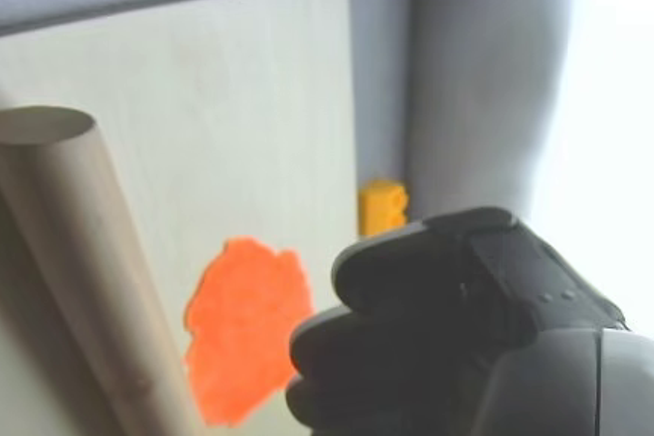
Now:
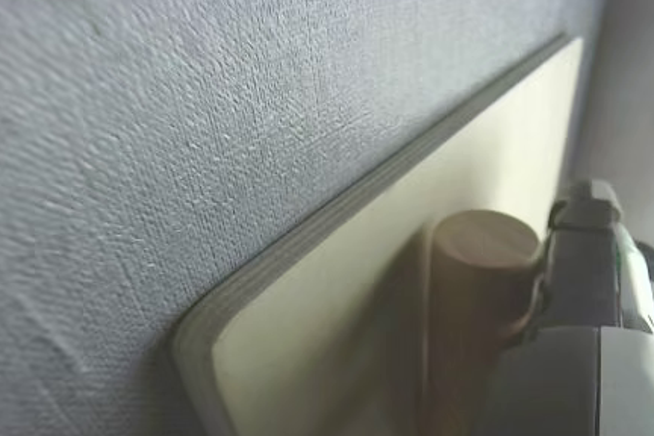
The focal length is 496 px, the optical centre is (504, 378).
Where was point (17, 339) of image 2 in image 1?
out of view
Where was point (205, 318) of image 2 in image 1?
out of view
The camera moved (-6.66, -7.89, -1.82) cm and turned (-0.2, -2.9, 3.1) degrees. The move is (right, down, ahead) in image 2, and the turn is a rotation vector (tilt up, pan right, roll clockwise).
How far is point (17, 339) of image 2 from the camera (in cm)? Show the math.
Match in image 1: out of view, so can't triangulate
Depth by eye ≈ 5.1 cm
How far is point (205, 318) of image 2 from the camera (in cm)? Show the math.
Match in image 1: out of view, so can't triangulate
Depth by eye ≈ 7.1 cm
